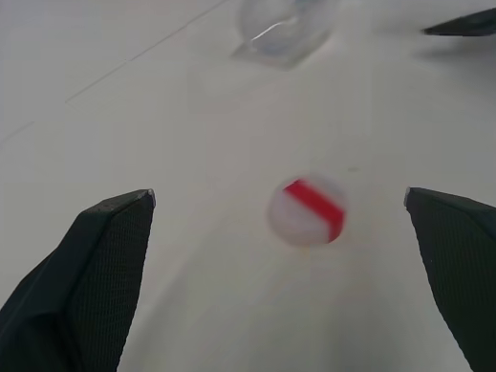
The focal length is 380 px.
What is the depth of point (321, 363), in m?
0.133
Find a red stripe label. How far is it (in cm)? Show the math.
Location: (307, 195)
Endpoints: (297, 181), (341, 231)
Apparent size = sqrt((341 - 297)**2 + (231 - 181)**2) = 67 px
Actual size ~ 3.4 cm
Depth = focal length * actual size / apparent size = 380 * 3.4 / 67 = 19.3 cm
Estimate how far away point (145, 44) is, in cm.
37.2
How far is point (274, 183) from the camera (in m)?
0.221
